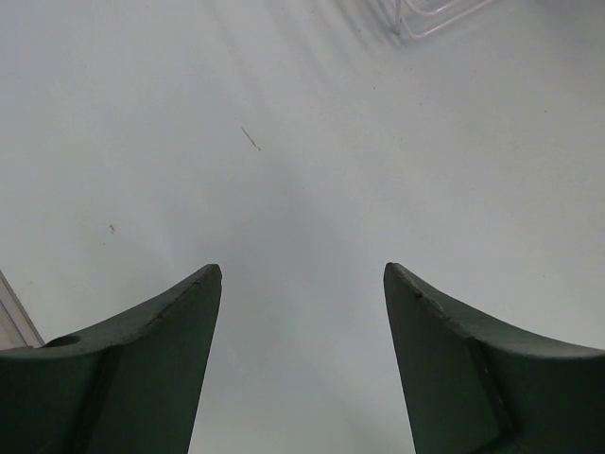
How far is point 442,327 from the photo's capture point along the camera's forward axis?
8.8 cm

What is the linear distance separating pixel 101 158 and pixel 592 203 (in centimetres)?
38.6

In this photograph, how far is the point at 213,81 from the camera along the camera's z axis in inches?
11.89

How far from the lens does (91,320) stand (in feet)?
0.983

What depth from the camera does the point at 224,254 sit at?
0.292 m

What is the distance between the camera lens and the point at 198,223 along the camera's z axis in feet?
0.972

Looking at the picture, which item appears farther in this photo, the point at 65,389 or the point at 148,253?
the point at 148,253

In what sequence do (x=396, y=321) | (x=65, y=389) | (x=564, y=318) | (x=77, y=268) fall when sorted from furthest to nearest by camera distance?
(x=77, y=268)
(x=564, y=318)
(x=396, y=321)
(x=65, y=389)

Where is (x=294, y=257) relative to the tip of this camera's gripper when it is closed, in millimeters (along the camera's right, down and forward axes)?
(-6, 12, 137)

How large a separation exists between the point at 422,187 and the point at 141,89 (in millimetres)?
243

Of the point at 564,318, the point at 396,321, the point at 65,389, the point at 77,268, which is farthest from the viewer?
the point at 77,268

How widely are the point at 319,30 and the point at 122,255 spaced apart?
24.2cm

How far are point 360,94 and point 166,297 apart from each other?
23.5 centimetres

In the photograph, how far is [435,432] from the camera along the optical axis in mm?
93

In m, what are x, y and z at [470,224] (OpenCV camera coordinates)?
(0.124, 0.004, 0.273)

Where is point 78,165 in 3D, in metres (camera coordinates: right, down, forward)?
(-0.191, -0.046, 0.311)

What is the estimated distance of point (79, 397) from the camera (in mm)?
56

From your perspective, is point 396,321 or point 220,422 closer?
point 396,321

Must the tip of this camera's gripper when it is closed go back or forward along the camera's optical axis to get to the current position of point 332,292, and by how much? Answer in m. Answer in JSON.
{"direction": "forward", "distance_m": 0.132}

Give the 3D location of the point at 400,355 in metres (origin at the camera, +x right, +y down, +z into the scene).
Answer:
(0.033, 0.047, 0.127)

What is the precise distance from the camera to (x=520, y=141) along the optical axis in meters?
0.274

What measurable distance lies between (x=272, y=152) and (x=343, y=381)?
0.607ft

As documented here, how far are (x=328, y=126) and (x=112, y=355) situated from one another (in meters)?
0.250

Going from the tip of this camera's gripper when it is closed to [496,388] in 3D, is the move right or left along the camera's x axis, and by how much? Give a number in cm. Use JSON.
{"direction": "right", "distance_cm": 3.6}

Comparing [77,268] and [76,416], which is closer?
[76,416]

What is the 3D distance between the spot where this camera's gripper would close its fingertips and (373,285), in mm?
143

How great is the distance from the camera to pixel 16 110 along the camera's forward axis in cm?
32.0
